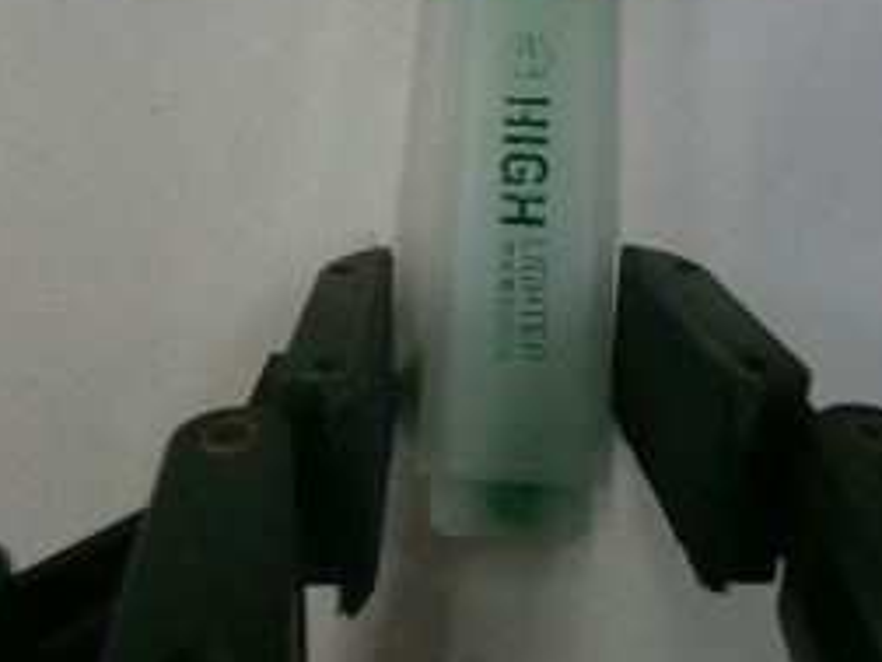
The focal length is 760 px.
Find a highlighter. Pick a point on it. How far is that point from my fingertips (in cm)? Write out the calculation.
Where the fingertips would meet: at (508, 306), depth ~ 11.4 cm
Highlighter: at (519, 323), depth ~ 10.0 cm
Ahead = object depth - fingertip depth = 10.0 - 11.4 = -1.4 cm
Right of the fingertips ~ 0.0 cm
Down from the fingertips ~ 0.1 cm
Total distance = sqrt(ahead**2 + right**2 + down**2) = sqrt((-1.4)**2 + 0.0**2 + 0.1**2) = 1.4 cm
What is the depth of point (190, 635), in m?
0.045
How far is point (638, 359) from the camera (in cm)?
8.8
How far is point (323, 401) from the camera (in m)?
0.067
